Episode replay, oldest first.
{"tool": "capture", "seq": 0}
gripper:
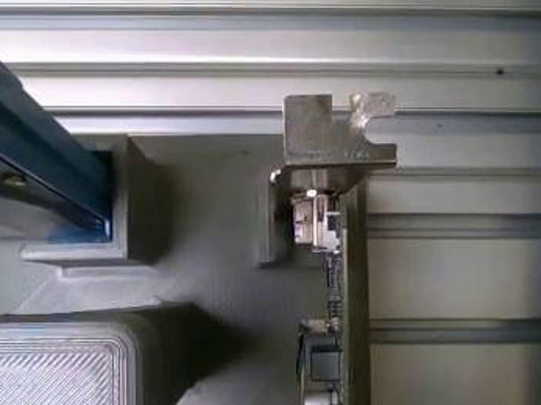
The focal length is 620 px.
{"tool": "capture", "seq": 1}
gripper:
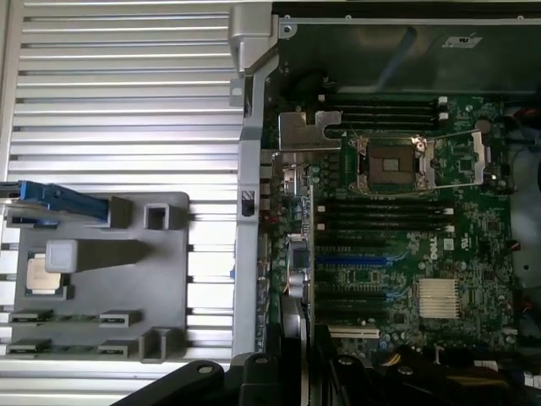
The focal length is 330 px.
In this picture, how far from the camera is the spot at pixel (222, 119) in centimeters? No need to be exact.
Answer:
44 centimeters.
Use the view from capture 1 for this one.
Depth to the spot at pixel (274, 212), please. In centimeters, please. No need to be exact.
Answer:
40 centimeters.
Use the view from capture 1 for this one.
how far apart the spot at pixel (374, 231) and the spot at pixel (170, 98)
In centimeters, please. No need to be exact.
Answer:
32 centimeters.
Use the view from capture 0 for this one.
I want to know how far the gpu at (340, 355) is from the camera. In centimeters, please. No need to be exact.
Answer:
14 centimeters.
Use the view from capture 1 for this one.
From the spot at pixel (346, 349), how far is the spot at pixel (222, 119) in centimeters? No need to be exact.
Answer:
32 centimeters.
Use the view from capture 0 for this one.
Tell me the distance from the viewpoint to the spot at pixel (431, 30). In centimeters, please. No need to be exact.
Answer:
24 centimeters.
